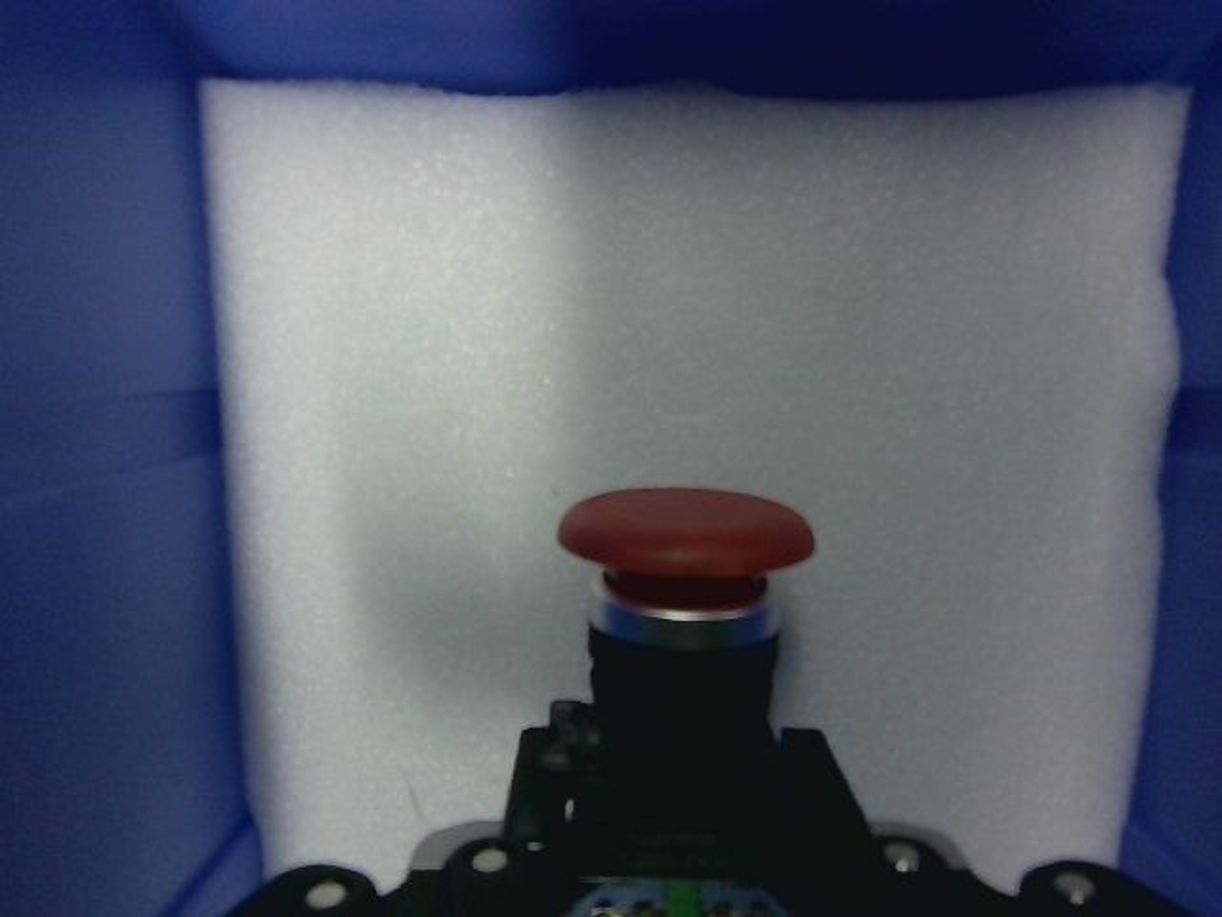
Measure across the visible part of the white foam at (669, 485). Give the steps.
Actual span: about 16.9 cm
Edge pixels: (233, 483), (1153, 489)
Apparent span = sqrt((1153 - 233)^2 + (489 - 483)^2) = 920 px
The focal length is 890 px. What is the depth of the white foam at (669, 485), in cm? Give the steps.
Depth = focal length * actual span / apparent span = 890 * 16.9 / 920 = 16.3 cm
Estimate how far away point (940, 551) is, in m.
0.17
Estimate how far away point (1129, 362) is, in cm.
15.9
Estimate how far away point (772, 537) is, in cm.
14.1
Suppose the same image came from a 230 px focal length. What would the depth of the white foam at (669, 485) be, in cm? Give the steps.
Depth = focal length * actual span / apparent span = 230 * 16.9 / 920 = 4.2 cm
